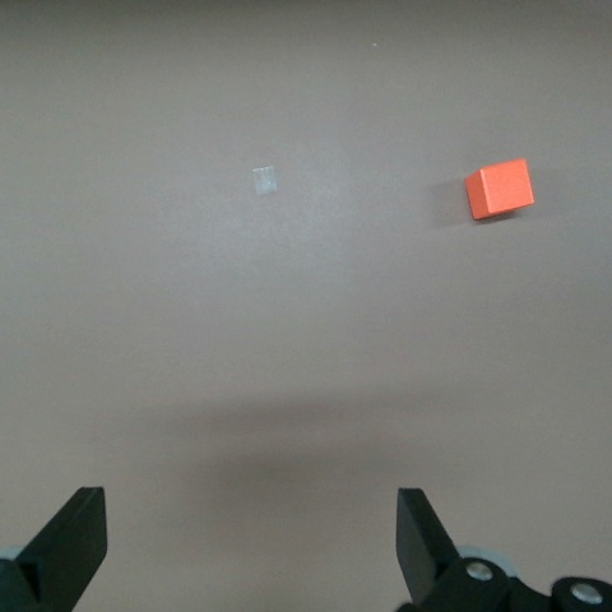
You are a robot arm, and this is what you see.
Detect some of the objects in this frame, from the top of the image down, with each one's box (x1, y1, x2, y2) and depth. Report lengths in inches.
1. orange cube: [465, 158, 534, 219]; 20.4 in
2. clear tape piece: [252, 166, 278, 195]; 22.3 in

